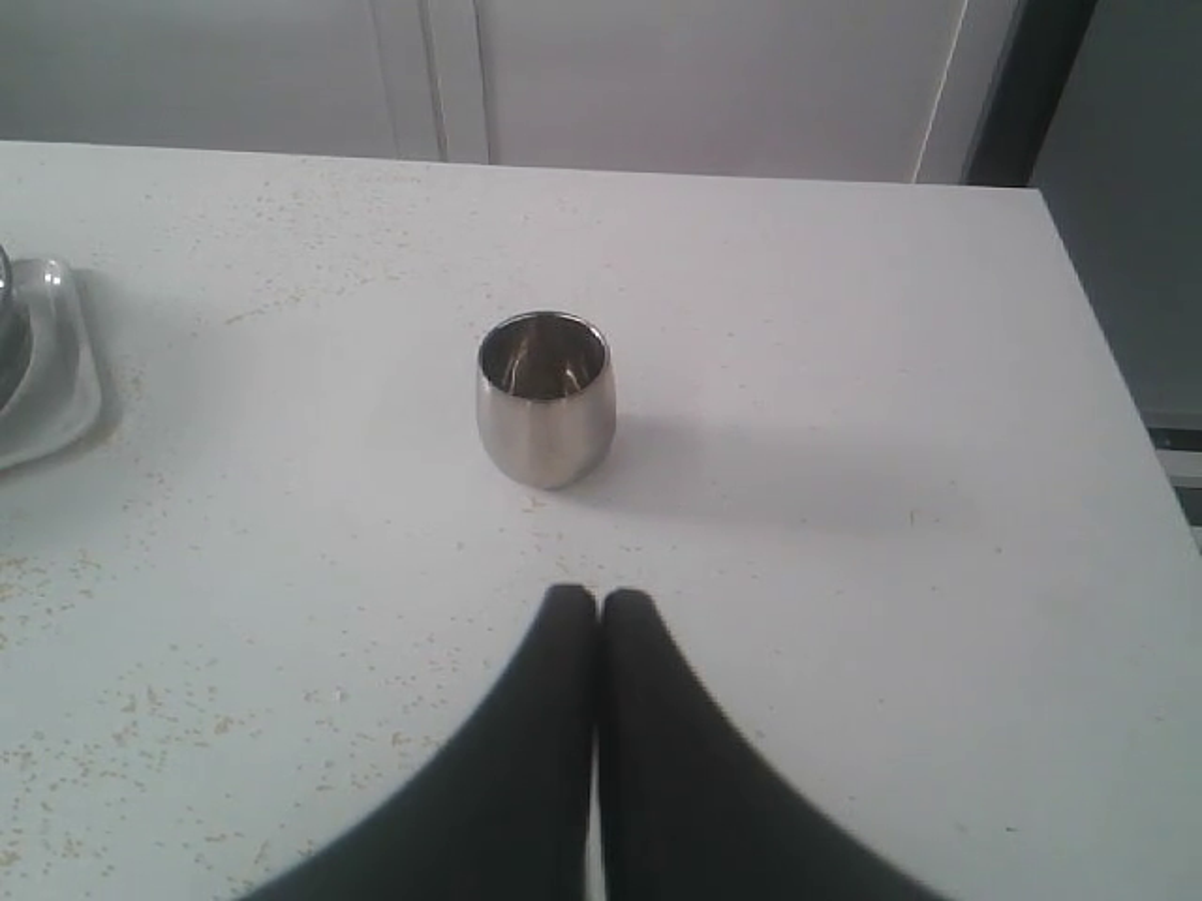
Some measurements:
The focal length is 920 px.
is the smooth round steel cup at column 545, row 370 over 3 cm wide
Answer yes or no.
Yes.
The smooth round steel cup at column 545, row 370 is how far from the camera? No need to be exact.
The camera is 50 cm from the smooth round steel cup at column 545, row 370.
